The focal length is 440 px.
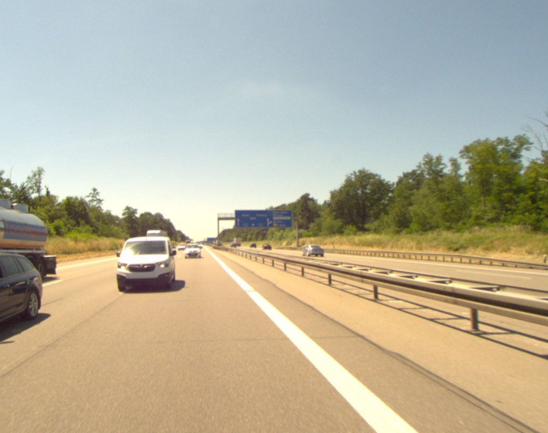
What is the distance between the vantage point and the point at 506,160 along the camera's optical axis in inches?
2624

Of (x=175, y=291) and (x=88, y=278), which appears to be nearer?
(x=175, y=291)

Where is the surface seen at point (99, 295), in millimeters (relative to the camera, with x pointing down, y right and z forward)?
(2590, -5810, 13327)

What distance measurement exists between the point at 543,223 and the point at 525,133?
1420 cm

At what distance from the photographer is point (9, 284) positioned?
744cm

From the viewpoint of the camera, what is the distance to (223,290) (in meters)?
14.3

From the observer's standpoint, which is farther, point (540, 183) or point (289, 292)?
point (540, 183)

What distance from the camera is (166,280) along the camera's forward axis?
13.5 metres

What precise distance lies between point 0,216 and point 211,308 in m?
10.5

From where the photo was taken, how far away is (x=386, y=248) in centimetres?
6285

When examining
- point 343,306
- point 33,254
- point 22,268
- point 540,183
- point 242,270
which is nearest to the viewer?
point 22,268

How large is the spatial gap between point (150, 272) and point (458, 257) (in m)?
36.4

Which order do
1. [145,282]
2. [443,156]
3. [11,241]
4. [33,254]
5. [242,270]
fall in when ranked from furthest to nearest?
1. [443,156]
2. [242,270]
3. [33,254]
4. [11,241]
5. [145,282]

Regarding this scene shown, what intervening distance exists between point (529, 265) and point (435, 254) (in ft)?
40.2

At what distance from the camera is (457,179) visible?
7125cm

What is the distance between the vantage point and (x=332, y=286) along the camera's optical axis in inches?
606

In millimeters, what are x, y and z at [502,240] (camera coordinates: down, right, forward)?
(2391, 19338, 43202)

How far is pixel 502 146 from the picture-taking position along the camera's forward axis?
2772 inches

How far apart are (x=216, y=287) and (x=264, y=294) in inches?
103

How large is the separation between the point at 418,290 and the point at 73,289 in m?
12.3

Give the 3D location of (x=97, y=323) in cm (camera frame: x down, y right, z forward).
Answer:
(225, -380, 857)

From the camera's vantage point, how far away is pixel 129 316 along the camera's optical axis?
30.9 ft

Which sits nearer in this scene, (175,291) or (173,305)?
(173,305)
